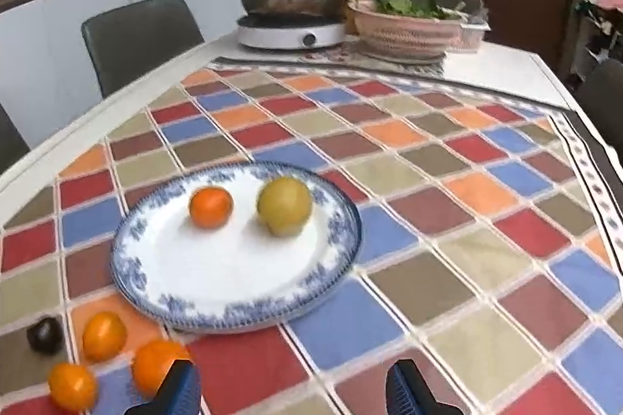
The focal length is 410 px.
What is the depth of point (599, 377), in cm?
23.7
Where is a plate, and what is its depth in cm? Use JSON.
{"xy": [233, 277], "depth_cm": 32.0}
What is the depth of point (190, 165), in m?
0.46
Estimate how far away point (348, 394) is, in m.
0.25
